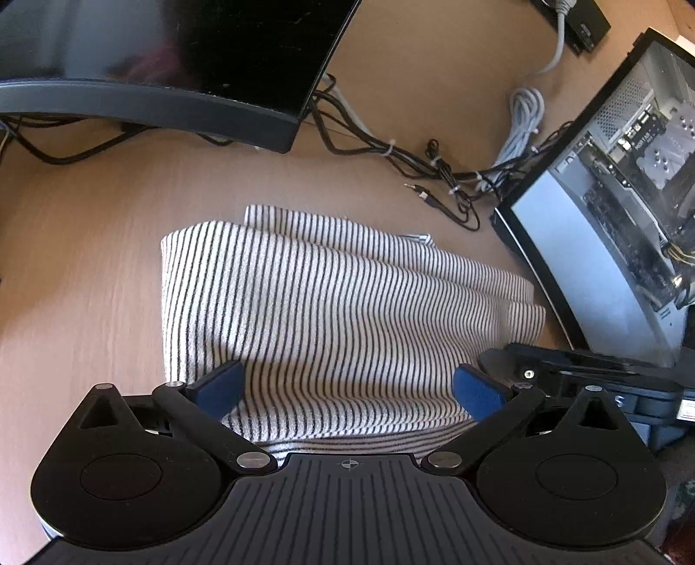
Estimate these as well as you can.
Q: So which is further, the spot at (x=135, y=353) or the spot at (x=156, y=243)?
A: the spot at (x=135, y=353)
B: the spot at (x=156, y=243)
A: B: the spot at (x=156, y=243)
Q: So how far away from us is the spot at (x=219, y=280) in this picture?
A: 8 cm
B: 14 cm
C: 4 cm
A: B: 14 cm
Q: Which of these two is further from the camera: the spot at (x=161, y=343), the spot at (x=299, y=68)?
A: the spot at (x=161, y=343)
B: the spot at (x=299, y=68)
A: A: the spot at (x=161, y=343)
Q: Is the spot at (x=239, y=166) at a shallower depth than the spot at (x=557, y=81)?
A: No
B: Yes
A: B: Yes
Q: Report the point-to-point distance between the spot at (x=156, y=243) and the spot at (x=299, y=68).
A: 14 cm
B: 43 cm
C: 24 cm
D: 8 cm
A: A: 14 cm
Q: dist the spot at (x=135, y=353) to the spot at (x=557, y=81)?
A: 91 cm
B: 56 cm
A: B: 56 cm
